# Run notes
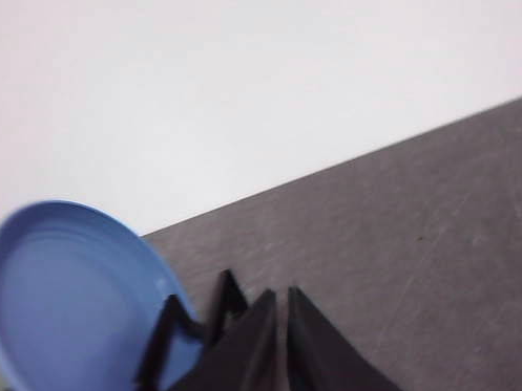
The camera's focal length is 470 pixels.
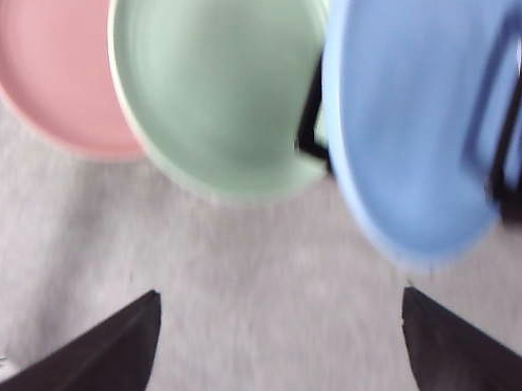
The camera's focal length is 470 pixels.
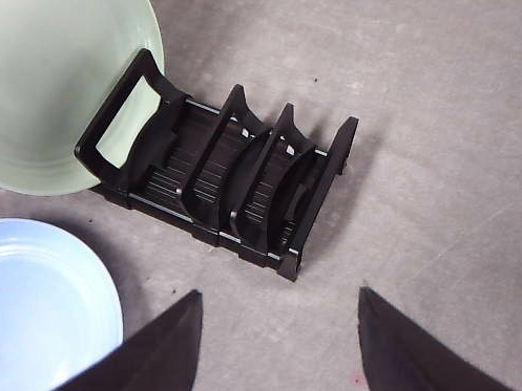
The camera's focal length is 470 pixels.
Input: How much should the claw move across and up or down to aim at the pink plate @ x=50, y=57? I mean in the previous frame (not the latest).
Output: 19.0 cm to the left and 3.3 cm up to line up with the pink plate @ x=50, y=57.
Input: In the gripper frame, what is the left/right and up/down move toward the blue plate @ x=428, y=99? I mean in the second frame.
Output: Adjust 8.4 cm to the right and 2.4 cm up.
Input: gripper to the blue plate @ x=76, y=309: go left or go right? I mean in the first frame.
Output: left
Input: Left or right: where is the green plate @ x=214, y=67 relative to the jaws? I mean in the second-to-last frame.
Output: Left, no doubt.
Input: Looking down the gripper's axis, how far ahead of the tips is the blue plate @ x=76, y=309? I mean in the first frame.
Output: 20.0 cm more.
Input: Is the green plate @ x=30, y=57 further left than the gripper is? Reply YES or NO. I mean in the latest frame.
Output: YES.
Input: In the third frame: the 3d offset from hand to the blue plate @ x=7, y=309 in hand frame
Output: Roughly 21.4 cm to the left, 15.0 cm down and 21.2 cm forward.
